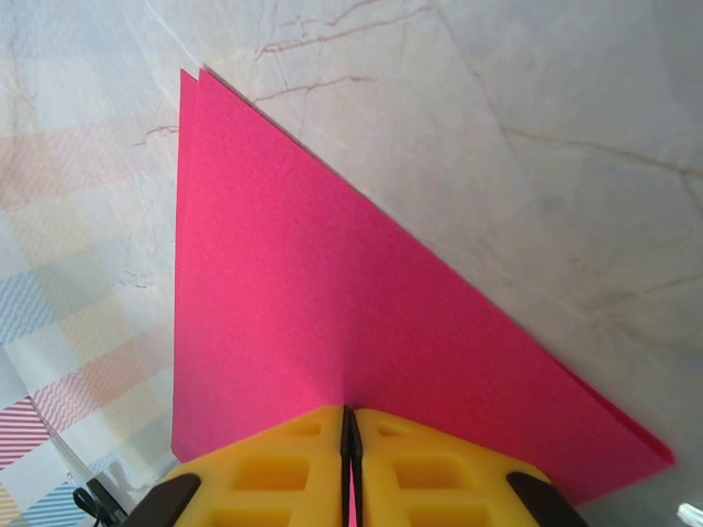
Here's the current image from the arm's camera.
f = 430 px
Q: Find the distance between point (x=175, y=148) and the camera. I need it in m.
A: 0.094 m
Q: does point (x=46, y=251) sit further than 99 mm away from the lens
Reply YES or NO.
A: YES
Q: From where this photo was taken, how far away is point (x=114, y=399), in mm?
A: 245 mm
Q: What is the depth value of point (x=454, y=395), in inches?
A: 2.8 in
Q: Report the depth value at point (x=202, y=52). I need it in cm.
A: 7.5 cm
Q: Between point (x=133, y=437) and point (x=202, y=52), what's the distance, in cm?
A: 25.4 cm
